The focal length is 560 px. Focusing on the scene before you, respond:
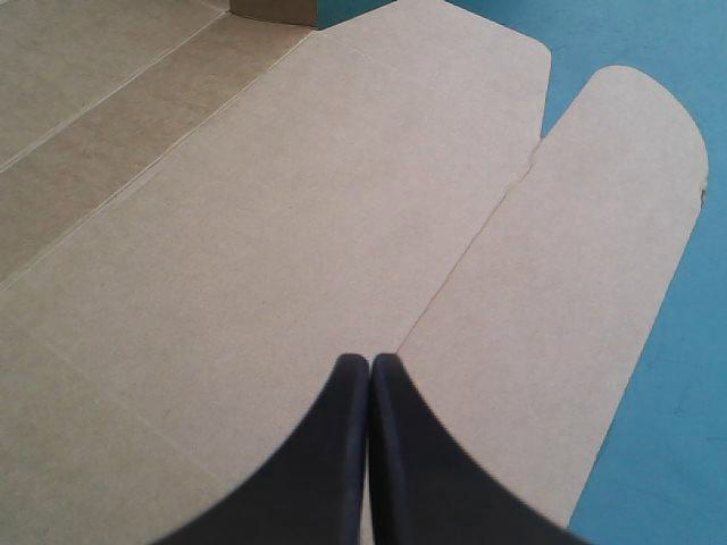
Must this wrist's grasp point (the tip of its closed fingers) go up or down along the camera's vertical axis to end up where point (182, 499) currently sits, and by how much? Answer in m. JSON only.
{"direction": "down", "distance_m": 0.075}

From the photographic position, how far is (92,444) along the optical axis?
253 millimetres

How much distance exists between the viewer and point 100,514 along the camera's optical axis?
0.235 metres

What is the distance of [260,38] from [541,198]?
9.48 inches

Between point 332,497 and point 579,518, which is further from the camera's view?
point 579,518

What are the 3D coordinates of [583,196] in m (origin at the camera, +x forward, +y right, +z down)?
(0.335, 0.131, -0.029)

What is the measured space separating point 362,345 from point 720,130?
0.277 m

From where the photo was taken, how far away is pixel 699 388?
267mm

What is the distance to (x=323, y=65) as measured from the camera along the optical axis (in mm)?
405

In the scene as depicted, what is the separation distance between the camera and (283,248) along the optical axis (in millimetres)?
312

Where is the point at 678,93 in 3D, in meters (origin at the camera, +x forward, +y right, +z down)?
(0.389, 0.217, -0.105)

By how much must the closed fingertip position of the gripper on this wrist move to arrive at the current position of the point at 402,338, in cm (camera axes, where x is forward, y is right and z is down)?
(15.9, 1.9, 1.4)

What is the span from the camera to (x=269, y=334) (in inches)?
11.11

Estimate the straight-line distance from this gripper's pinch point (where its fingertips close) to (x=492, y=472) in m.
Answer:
0.149

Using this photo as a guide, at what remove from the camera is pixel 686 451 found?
0.250 meters

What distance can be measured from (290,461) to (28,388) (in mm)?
244

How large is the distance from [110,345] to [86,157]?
138 millimetres

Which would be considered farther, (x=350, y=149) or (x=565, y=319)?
(x=350, y=149)

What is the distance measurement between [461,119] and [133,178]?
212 mm

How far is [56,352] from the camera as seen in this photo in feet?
0.914

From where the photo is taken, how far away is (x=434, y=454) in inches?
3.17

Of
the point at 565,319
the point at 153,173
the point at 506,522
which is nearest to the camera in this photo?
the point at 506,522

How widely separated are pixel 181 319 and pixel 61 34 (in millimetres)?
282

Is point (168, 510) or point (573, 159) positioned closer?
point (168, 510)

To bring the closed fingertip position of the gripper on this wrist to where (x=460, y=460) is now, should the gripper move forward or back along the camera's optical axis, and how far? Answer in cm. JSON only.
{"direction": "back", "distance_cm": 4.2}

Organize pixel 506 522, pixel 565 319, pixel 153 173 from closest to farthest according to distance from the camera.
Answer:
pixel 506 522, pixel 565 319, pixel 153 173

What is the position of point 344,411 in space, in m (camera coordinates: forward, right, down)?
(0.093, -0.003, 0.027)
